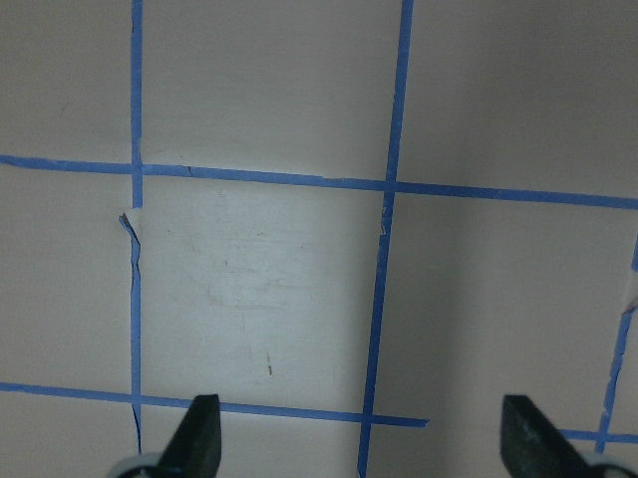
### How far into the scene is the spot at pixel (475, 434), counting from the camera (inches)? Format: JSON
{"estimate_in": 18.8}

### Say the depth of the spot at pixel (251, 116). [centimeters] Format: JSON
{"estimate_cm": 42.8}

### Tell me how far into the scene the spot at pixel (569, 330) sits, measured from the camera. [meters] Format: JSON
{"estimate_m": 0.454}

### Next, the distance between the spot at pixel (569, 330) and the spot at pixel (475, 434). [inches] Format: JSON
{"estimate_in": 5.7}

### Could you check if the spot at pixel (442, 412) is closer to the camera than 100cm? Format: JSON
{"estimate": true}

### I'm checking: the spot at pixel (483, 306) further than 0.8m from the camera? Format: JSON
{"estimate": false}

